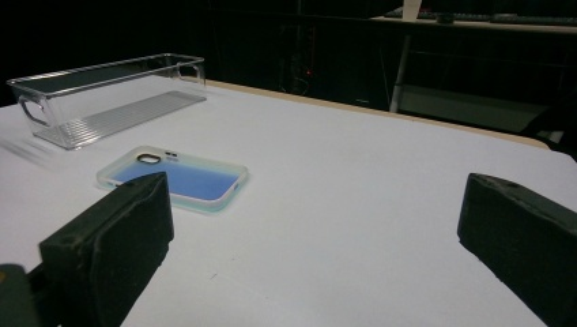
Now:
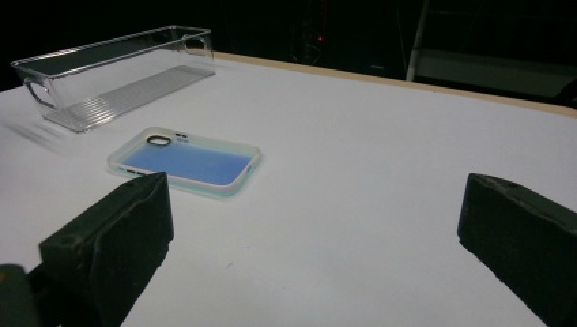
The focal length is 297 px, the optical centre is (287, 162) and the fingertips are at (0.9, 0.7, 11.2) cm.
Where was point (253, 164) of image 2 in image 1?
[240, 182]
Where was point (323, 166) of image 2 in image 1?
[308, 186]
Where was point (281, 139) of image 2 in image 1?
[268, 160]
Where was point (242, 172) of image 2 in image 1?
[230, 189]
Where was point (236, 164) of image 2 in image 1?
[223, 181]
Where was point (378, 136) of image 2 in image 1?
[362, 160]
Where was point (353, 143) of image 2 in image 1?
[337, 166]
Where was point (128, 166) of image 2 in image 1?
[117, 182]
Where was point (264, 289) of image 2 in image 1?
[248, 299]
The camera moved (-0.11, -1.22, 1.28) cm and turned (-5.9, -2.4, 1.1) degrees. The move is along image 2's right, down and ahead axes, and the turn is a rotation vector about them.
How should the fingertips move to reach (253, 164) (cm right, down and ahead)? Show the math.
Same point in image 1: (240, 182)
Lens distortion: small
Without the rotation = (240, 182) rotated by (5.9, 2.4, -1.1) degrees = (253, 152)
Shift in y = 152 - 164 = -12 px
Pixels from centre = 152 - 162 = -10 px
Depth = (focal length * move down - pixels from centre * move ahead) / shift = (297 * (-1.22) - (-10) * 1.28) / (-12) = (-362.34 - (-12.8)) / (-12) = -349.54 / (-12) = 29.1 cm
Right of the camera = (x - centre x) * depth / focal length = (253 - 287) * 29.1 / 297 = -3.3 cm
Down from the camera = (y - centre y) * depth / focal length = (164 - 162) * 29.1 / 297 = 0.2 cm
From the fingertips = (right, down, depth) - fingertips = (-3.3, 0.2, 29.1) - (0.9, 0.7, 11.2) = (-4.2, -0.5, 17.9) cm
Between the fingers? no
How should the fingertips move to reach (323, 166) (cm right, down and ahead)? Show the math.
Same point in image 1: (308, 186)
Lens distortion: small, but the parallax is too slight for a reliable depth
Estimated depth ≈ 29.7 cm
Right of the camera = (x - centre x) * depth / focal length = (323 - 287) * 29.7 / 297 = 3.6 cm
Down from the camera = (y - centre y) * depth / focal length = (166 - 162) * 29.7 / 297 = 0.4 cm
From the fingertips = (right, down, depth) - fingertips = (3.6, 0.4, 29.7) - (0.9, 0.7, 11.2) = (2.7, -0.3, 18.5) cm
Between the fingers? no
